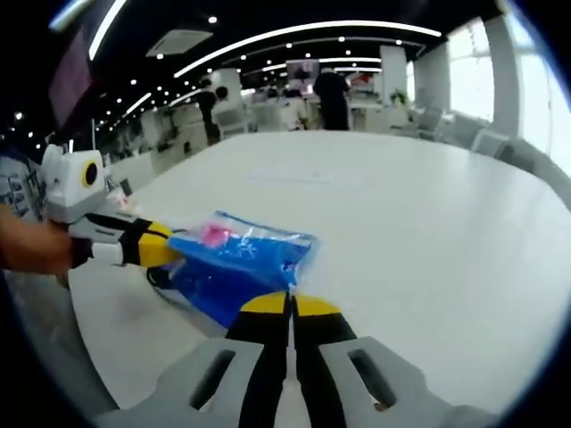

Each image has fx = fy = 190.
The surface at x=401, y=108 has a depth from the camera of 2.27m.
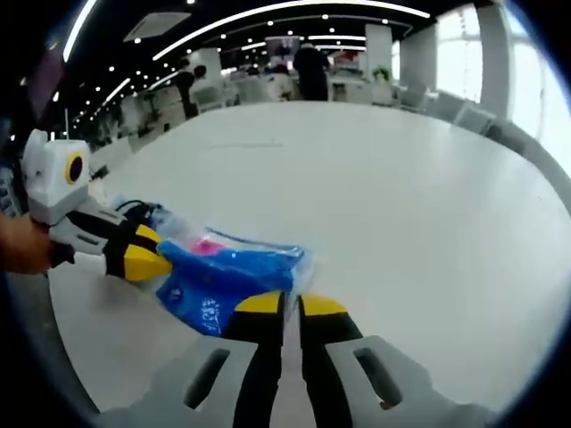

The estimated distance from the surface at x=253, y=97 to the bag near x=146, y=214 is 2.77m.
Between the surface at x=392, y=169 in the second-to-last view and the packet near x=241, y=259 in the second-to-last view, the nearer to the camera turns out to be the packet near x=241, y=259 in the second-to-last view.
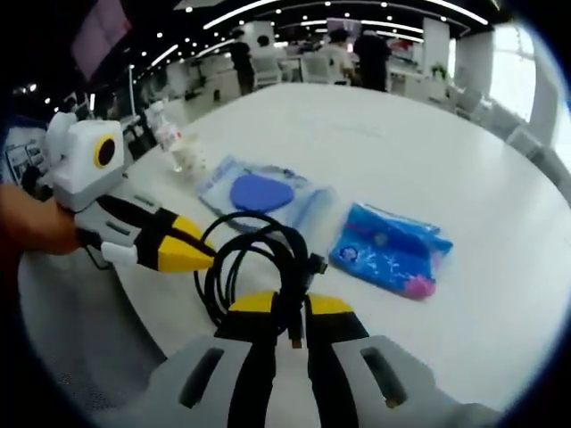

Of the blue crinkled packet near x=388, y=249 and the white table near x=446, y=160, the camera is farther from the white table.
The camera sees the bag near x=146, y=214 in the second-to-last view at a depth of 0.22m.
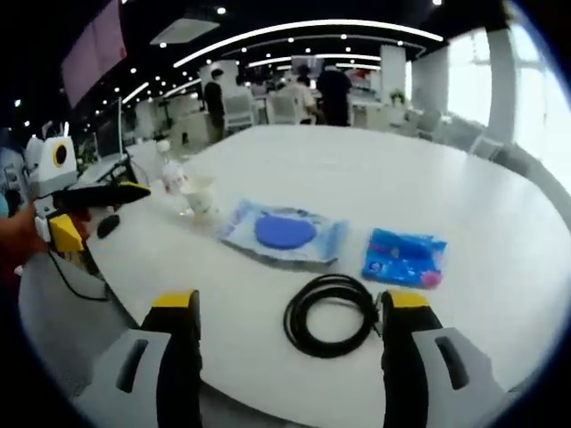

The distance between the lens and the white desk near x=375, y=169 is 0.52m.
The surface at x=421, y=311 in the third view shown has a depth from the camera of 0.15m.
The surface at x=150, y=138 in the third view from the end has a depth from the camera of 3.71m.
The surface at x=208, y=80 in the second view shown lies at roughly 2.10m from the camera.
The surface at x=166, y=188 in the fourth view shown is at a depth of 0.36m.
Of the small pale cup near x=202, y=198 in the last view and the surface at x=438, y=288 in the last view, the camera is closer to the surface at x=438, y=288 in the last view.
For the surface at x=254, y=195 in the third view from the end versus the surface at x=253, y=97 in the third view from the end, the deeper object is the surface at x=253, y=97 in the third view from the end.
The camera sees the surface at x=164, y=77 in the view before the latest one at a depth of 3.32m.
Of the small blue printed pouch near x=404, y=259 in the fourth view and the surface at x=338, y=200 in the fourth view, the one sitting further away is the surface at x=338, y=200 in the fourth view.
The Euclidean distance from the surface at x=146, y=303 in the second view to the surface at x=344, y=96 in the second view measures 3.17m.
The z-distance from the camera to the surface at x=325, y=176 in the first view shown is 0.46m.
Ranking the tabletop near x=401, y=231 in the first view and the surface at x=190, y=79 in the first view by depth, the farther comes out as the surface at x=190, y=79 in the first view.
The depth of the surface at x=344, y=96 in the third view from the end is 2.47m.
